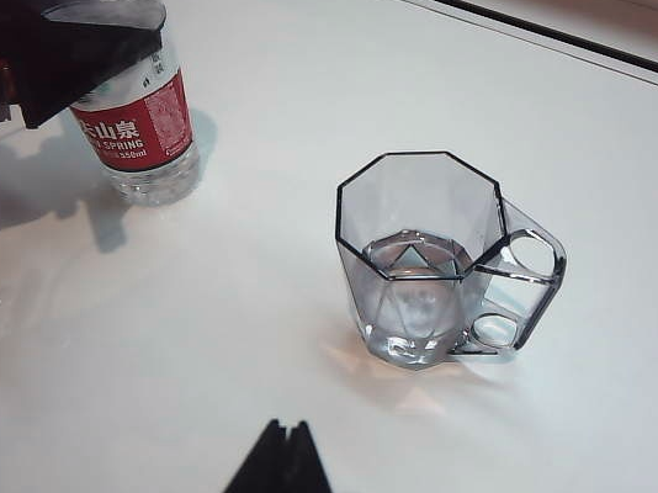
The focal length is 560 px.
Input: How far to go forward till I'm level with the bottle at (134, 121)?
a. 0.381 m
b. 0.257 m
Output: b. 0.257 m
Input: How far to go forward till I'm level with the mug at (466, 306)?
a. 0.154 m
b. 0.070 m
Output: a. 0.154 m
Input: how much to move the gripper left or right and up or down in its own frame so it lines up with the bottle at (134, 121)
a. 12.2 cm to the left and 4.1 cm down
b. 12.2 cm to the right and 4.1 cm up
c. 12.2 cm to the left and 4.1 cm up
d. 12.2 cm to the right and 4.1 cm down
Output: a. 12.2 cm to the left and 4.1 cm down
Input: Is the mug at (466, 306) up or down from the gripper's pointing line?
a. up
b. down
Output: b. down
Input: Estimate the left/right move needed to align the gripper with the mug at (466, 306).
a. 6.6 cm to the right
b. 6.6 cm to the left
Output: a. 6.6 cm to the right
